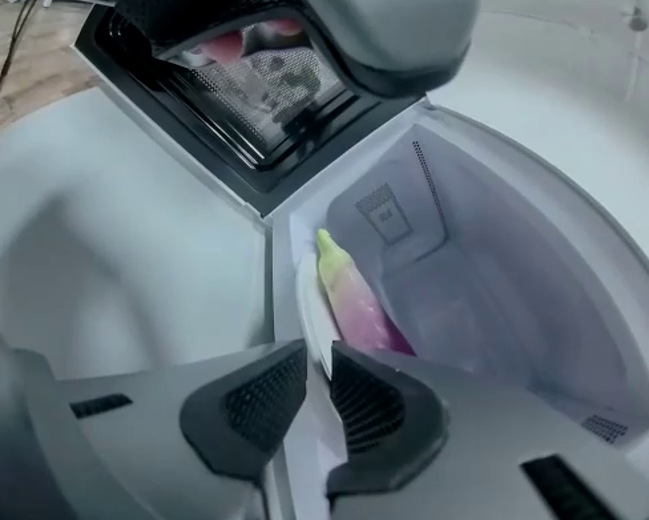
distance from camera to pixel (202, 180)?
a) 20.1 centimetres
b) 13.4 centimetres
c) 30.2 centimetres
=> a) 20.1 centimetres
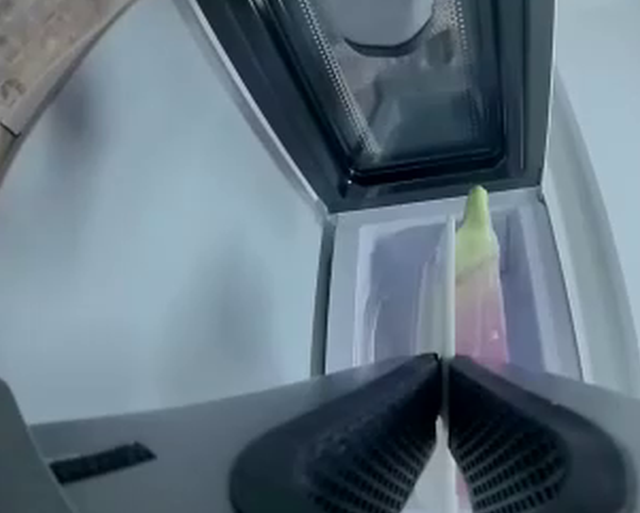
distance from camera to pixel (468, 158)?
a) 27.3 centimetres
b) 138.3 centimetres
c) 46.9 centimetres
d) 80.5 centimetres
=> a) 27.3 centimetres
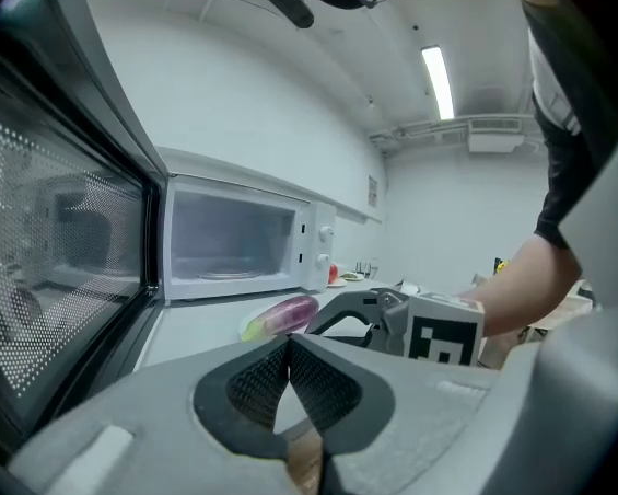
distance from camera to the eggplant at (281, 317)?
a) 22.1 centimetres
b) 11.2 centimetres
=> a) 22.1 centimetres
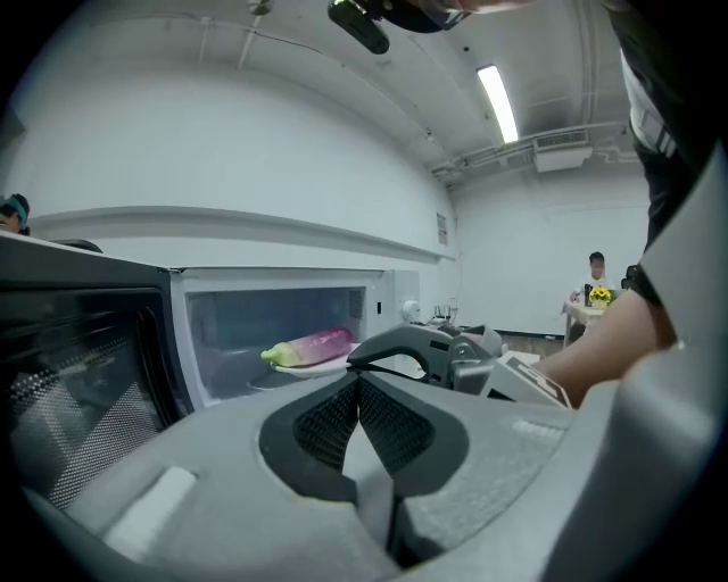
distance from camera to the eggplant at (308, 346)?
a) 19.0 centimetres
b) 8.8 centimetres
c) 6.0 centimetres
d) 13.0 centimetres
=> a) 19.0 centimetres
